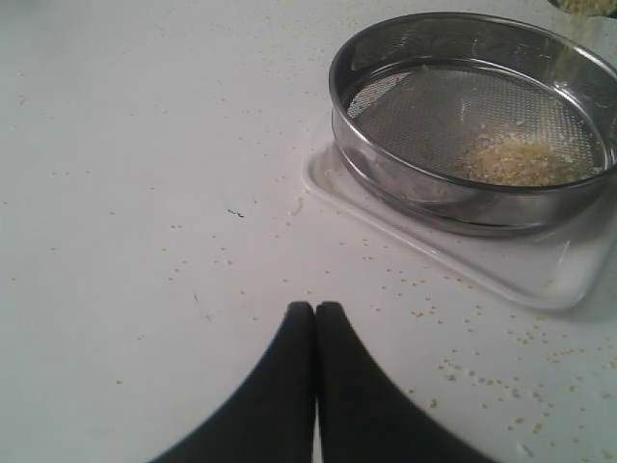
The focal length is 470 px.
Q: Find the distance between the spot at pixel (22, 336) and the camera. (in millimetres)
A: 255
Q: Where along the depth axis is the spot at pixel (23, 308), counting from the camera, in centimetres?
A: 26.8
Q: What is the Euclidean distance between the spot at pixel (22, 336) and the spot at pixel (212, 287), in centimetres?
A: 10.1
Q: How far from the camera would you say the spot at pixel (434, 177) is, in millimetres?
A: 264
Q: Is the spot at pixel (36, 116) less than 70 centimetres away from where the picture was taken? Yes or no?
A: yes
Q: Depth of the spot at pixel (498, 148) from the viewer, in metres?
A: 0.347
